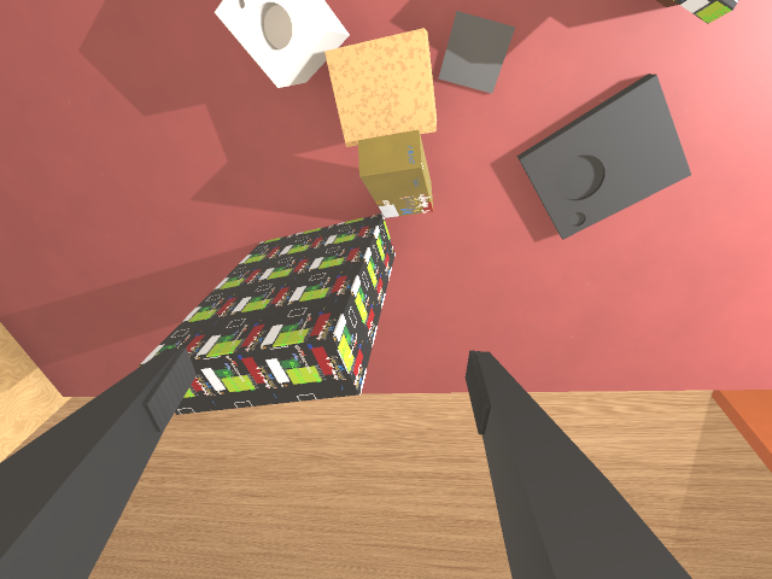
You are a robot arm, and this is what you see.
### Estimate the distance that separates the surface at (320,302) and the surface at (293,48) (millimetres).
188 mm.

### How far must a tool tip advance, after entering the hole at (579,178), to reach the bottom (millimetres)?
5 mm.

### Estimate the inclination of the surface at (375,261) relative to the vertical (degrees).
0°.

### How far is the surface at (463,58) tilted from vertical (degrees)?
90°.

